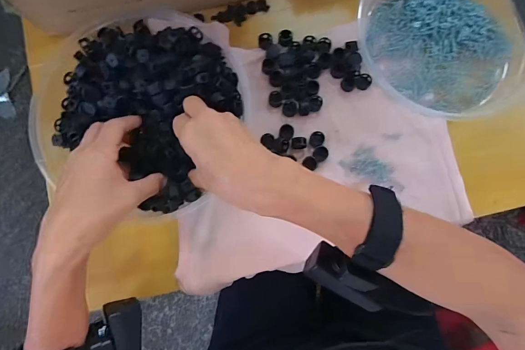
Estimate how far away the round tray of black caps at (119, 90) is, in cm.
32.7
